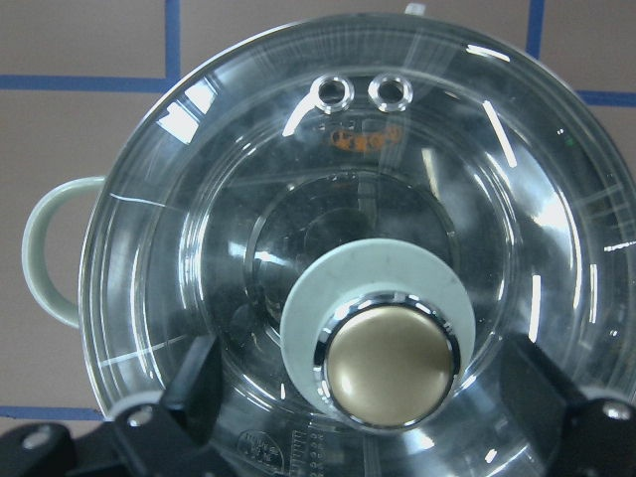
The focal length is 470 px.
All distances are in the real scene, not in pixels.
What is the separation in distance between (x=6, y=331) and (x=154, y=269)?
0.224 meters

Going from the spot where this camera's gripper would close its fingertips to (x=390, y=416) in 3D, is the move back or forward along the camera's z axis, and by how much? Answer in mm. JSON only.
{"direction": "back", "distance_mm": 23}

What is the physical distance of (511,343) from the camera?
0.447 ft

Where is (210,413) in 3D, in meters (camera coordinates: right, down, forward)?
(-0.032, 0.050, 0.130)

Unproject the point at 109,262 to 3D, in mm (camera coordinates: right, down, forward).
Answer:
(-86, 10, 184)

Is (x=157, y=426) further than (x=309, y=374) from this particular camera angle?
No

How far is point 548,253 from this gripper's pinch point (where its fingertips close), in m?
0.088

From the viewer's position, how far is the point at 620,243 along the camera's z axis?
17.8cm

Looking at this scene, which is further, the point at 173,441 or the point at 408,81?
the point at 408,81

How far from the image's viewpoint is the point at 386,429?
138 millimetres

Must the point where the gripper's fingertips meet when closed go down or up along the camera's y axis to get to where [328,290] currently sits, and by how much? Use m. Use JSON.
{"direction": "up", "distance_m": 0.022}

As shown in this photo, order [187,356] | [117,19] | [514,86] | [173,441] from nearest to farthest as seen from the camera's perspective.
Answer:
[173,441] → [187,356] → [514,86] → [117,19]

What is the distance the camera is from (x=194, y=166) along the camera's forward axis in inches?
7.10

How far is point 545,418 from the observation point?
114 millimetres

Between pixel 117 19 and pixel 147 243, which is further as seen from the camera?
pixel 117 19

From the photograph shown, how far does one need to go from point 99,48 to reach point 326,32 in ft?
0.695

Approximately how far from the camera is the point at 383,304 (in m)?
0.133

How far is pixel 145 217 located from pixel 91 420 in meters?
0.239

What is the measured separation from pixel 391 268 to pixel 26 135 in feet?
0.965

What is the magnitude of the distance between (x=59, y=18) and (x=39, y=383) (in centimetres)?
25.6

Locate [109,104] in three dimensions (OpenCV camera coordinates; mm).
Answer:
(-146, -89, 314)

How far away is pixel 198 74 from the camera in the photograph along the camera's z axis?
6.74 inches

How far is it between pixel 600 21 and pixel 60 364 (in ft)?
1.470

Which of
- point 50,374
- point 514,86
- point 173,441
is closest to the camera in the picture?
point 173,441

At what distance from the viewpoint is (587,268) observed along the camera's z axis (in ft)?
0.597

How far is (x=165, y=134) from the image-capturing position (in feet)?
0.572

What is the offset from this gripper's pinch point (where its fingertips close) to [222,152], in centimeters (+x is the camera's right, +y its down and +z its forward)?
(-5.2, -7.2, 2.2)
